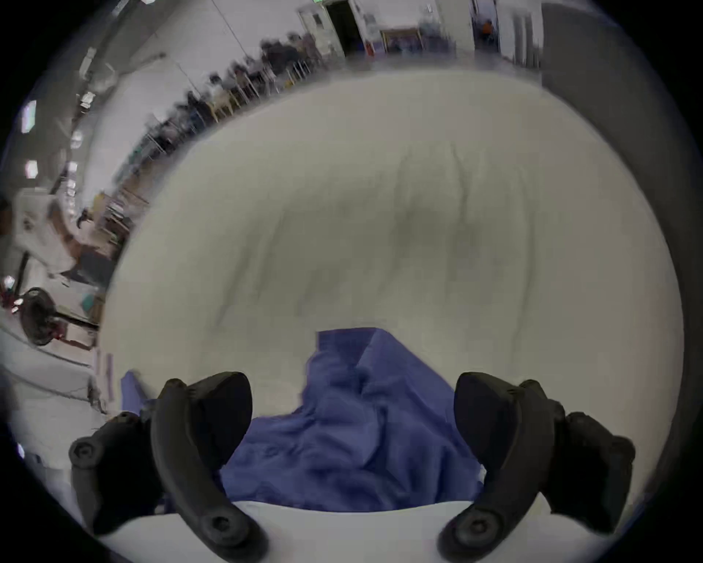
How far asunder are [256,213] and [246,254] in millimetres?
88

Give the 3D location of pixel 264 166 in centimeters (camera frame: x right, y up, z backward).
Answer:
(-20.1, 26.6, -40.9)

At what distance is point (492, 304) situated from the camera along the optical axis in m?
0.185

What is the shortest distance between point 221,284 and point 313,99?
0.718 m

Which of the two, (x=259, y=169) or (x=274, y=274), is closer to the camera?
(x=274, y=274)

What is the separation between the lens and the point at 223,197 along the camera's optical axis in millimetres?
416

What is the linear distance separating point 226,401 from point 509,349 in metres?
0.252

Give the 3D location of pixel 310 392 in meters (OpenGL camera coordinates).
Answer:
(-0.044, -0.117, -0.198)

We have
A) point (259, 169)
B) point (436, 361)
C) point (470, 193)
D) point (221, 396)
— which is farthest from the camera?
point (259, 169)

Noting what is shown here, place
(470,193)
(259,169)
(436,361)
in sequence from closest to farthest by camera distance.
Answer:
(436,361) → (470,193) → (259,169)

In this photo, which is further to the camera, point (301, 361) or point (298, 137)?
point (298, 137)

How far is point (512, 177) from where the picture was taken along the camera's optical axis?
0.755ft

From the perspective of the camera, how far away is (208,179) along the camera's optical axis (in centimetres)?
51.8

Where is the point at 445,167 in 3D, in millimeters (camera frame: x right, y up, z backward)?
(144, 175, -267)

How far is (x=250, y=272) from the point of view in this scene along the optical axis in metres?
0.286

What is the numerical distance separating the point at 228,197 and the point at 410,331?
471mm

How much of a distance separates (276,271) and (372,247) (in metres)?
0.133

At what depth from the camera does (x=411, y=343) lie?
0.637ft

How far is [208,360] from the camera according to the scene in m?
0.251

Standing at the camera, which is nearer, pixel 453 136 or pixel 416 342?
pixel 416 342

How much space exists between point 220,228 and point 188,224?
19.7cm

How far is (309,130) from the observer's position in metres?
0.429

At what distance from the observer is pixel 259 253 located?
29.6 centimetres
